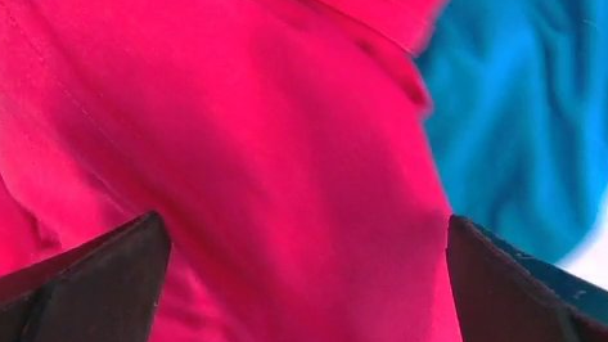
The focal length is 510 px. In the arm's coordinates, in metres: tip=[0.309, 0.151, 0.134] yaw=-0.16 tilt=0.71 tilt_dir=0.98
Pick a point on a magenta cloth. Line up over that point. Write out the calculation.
Magenta cloth: pixel (116, 67)
Spot straight below the gripper: (301, 216)
Gap right in the picture: about -0.051 m
Gap up in the picture: about 0.044 m
Picture right, in the arm's axes = (cos(yaw), sin(yaw)) = (cos(-0.16), sin(-0.16)) = (0.987, -0.159)
Picture up, in the arm's axes = (-sin(yaw), cos(yaw)) = (0.159, 0.987)
Move = gap right * picture right + gap up * picture up = -0.051 * (0.987, -0.159) + 0.044 * (0.159, 0.987) = (-0.043, 0.052) m
New position = tip + move = (0.309, 0.151) + (-0.043, 0.052) = (0.266, 0.203) m
Length of the move = sqrt((-0.043)^2 + 0.052^2) = 0.067 m
Lined up before the move (within 0.02 m)? 0.067 >= 0.02, so no
